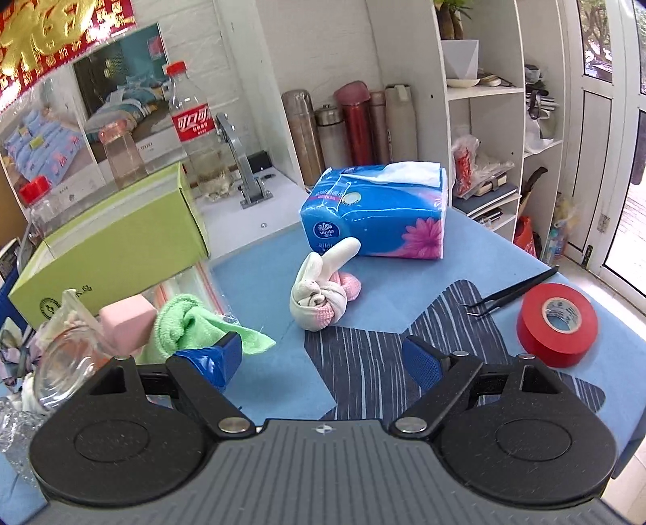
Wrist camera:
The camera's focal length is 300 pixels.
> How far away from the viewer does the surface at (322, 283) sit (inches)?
It's roughly 9.3 in from the lens.
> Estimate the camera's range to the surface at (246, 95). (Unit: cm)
50.7 cm from the camera.
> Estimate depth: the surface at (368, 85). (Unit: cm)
Estimated at 61.5 cm.
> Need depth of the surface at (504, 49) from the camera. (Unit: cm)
Around 53.3 cm.
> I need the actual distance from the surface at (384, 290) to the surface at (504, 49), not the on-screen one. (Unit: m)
Roughly 0.768 m in a straight line.
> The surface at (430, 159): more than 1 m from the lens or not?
Nope.
